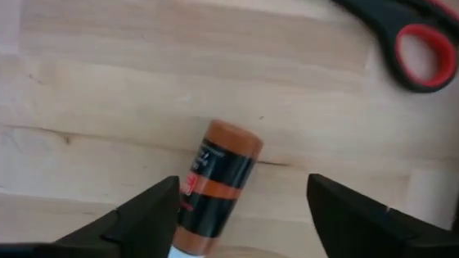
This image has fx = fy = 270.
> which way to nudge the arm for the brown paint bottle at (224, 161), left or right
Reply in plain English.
For alignment with the brown paint bottle at (224, 161), the direction of travel is left.
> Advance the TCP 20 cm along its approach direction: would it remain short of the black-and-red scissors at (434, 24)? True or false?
false
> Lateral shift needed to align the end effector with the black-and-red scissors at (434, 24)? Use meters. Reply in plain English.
Centering the tool tip on the black-and-red scissors at (434, 24) calls for a sideways translation of 0.117 m to the right.
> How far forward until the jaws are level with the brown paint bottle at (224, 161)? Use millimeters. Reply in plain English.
The along-axis distance from the fingertips to the brown paint bottle at (224, 161) works out to 40 mm.
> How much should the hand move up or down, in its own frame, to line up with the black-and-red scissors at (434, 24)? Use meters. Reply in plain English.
In the tool frame, the vertical correction needed to align with the black-and-red scissors at (434, 24) is 0.067 m up.
